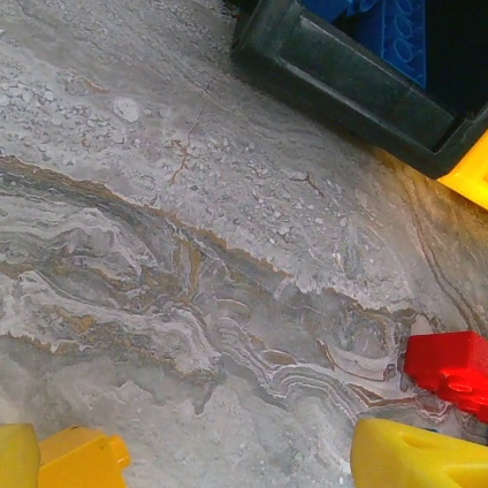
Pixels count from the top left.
Swinging the camera left or right: which one points it more away from the red lego at pixel [460, 367]? -> Left
Which way should the red lego at pixel [460, 367] slide to reach the farther side edge of the photo, right or left? -> Left
